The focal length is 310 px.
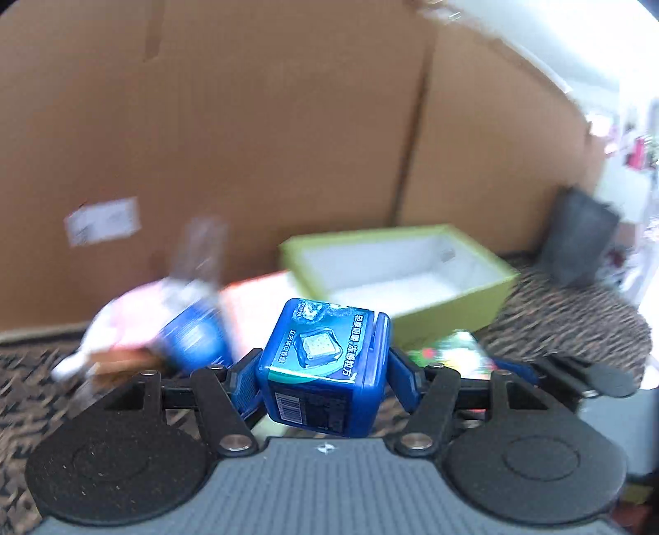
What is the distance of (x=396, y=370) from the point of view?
11.6cm

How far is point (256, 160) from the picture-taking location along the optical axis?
30.6 cm

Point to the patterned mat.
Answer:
(37,383)

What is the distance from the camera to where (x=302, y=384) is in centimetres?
10.6

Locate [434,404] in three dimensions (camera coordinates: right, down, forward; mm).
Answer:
(30, 34, 75)

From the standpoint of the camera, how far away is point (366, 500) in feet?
0.143

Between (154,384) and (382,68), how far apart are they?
14.73 inches

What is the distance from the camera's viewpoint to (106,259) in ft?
0.931

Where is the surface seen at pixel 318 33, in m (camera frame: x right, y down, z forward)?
(-0.006, -0.259, 0.245)

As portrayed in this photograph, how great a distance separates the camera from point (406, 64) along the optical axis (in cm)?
30.1

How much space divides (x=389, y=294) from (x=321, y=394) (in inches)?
13.87

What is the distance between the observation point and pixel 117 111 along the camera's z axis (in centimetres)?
21.0

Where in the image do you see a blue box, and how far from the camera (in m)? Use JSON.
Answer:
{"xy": [323, 366], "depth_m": 0.109}

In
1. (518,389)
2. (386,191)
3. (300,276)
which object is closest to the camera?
(518,389)

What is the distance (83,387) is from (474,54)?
623 mm

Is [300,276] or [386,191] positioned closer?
[300,276]

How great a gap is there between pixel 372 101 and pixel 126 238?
1.063 feet

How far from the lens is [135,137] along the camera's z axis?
23.4cm

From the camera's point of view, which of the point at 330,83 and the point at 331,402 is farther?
the point at 330,83
